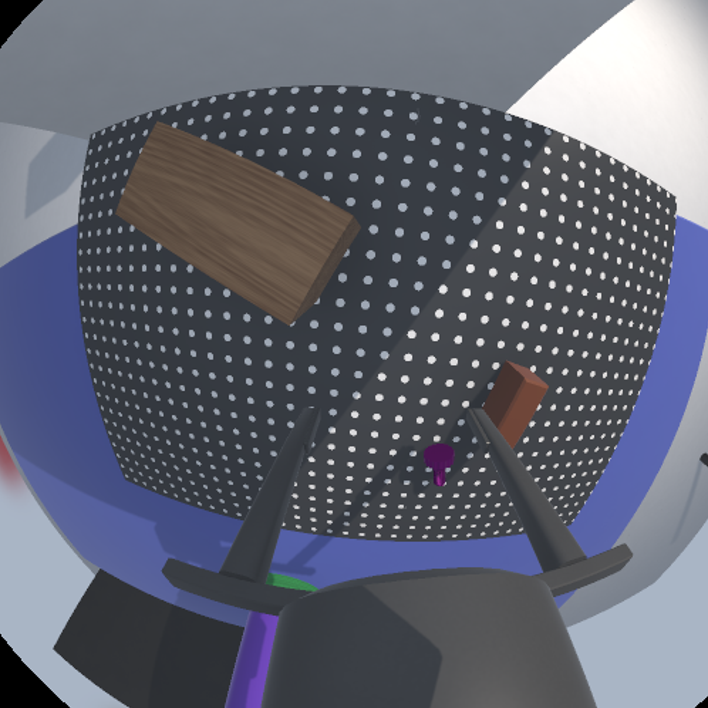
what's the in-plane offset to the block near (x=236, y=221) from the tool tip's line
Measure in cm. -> Correction is 5.9 centimetres to the left and 9.0 centimetres up.
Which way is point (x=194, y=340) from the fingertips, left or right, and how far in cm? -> About 12.1 centimetres to the left, I think.
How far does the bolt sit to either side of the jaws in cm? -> Looks like 2.7 centimetres to the right.
